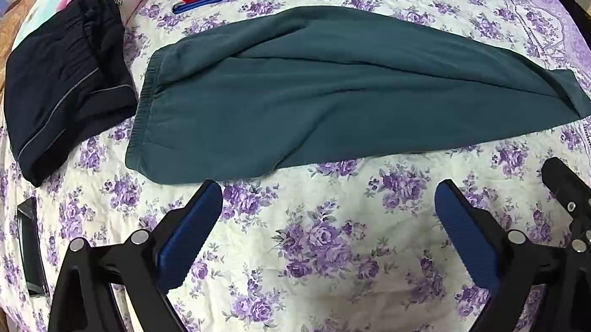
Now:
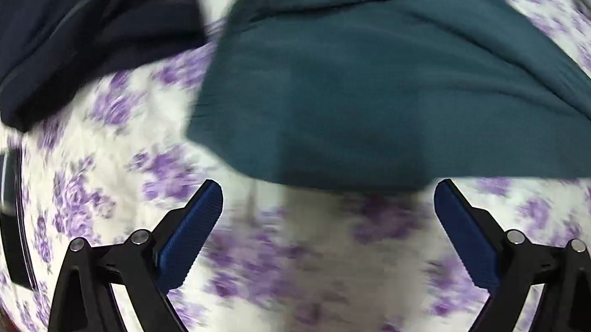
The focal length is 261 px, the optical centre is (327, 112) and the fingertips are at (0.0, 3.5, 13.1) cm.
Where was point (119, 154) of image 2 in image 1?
[96, 184]
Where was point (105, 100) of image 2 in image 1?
[85, 154]
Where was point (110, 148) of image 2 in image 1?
[90, 180]
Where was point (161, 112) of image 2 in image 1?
[116, 157]
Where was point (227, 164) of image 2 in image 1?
[149, 179]
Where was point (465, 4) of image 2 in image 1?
[310, 32]
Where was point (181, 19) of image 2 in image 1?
[121, 99]
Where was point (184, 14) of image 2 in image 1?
[123, 94]
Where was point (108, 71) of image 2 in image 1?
[86, 137]
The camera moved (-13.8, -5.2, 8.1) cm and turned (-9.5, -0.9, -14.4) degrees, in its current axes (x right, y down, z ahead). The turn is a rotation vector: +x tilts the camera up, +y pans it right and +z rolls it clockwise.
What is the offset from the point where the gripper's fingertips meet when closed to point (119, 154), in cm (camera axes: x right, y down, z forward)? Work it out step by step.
Match in image 1: (96, 184)
Lens distortion: too large to triangulate
Depth: about 14.4 cm
Right of the camera: about -15.3 cm
Down from the camera: about 3.1 cm
From the fingertips = (right, down, depth) - fingertips = (-15.3, 3.1, 14.4) - (0.0, 3.5, 13.1) = (-15.3, -0.4, 1.3) cm
If I closed now, would that point be between the fingertips? no
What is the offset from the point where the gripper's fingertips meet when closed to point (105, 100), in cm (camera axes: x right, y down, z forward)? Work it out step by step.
Match in image 1: (85, 154)
Lens distortion: too large to triangulate
Depth: about 14.7 cm
Right of the camera: about -17.2 cm
Down from the camera: about -0.9 cm
From the fingertips = (right, down, depth) - fingertips = (-17.2, -0.9, 14.7) - (0.0, 3.5, 13.1) = (-17.2, -4.4, 1.6) cm
If I closed now, would that point be between the fingertips? no
